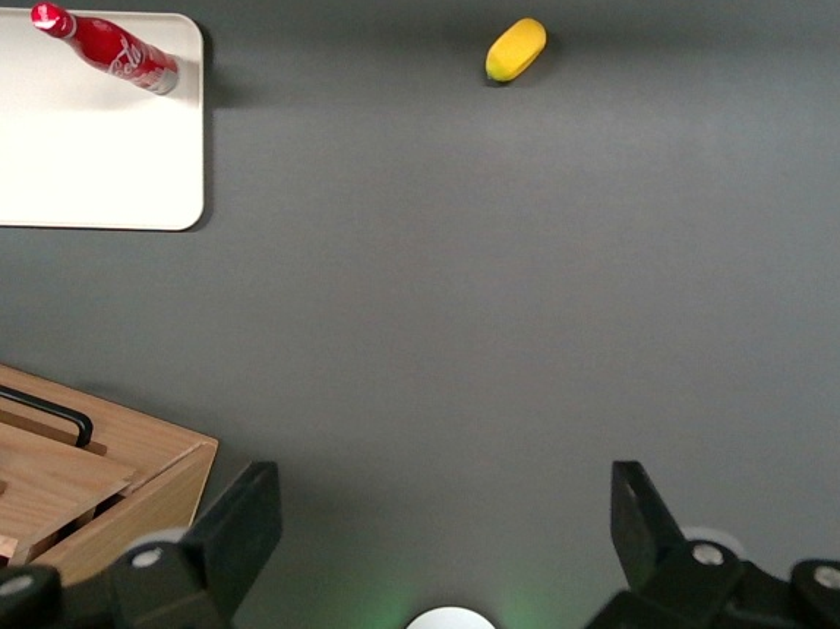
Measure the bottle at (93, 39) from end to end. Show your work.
Real size: about 17.5 cm
Edge pixels: (35, 6), (175, 86)
Apparent size = sqrt((175 - 35)^2 + (86 - 6)^2) = 161 px
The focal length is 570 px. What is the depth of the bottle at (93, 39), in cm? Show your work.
Distance from the camera = focal length * real size / apparent size = 570 * 17.5 / 161 = 62.0 cm
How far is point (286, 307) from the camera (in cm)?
72.8
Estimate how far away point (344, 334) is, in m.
0.731
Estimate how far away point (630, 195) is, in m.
0.721
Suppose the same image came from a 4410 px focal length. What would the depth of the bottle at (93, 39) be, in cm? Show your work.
Distance from the camera = focal length * real size / apparent size = 4410 * 17.5 / 161 = 479.3 cm
